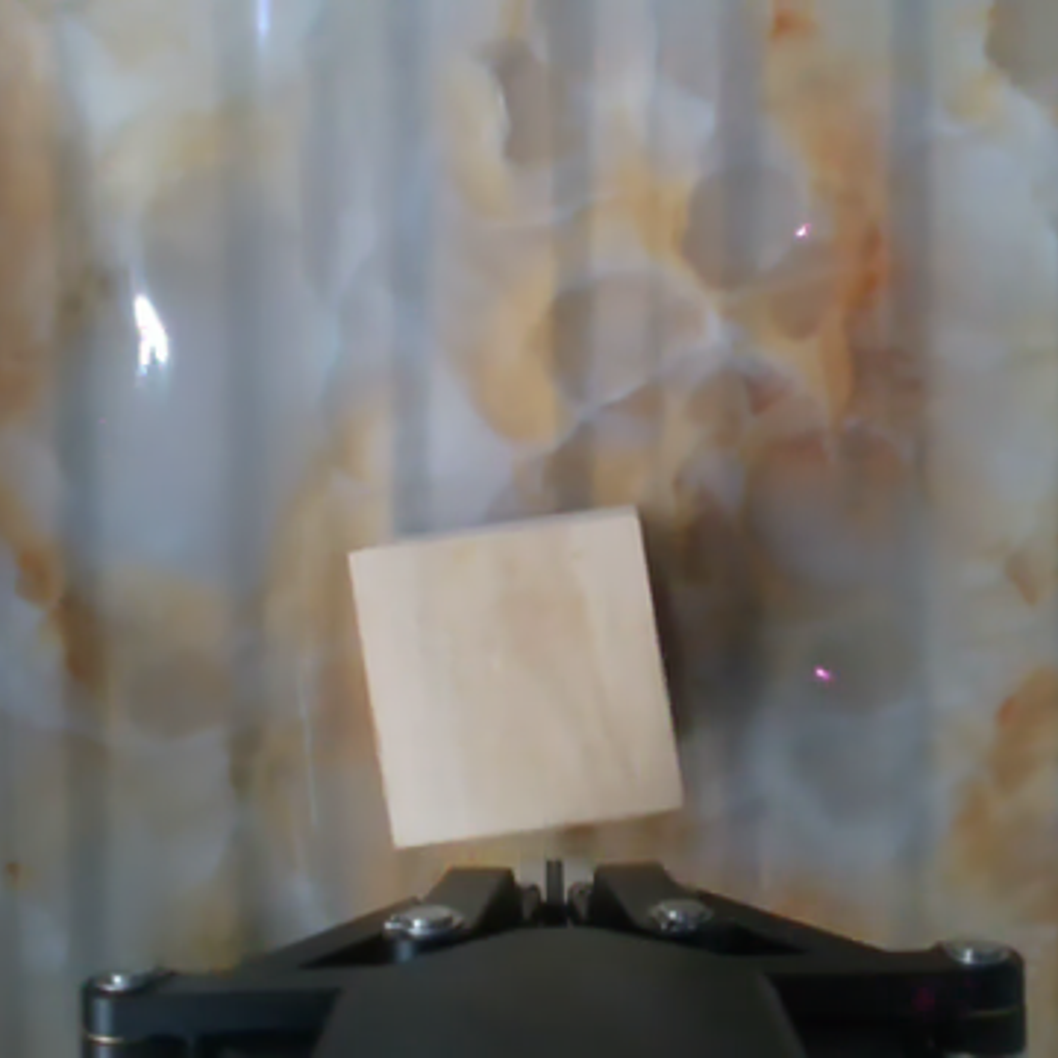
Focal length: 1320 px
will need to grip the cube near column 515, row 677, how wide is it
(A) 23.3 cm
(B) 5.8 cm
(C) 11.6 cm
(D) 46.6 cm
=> (B) 5.8 cm
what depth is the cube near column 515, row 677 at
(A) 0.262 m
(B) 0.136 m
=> (A) 0.262 m
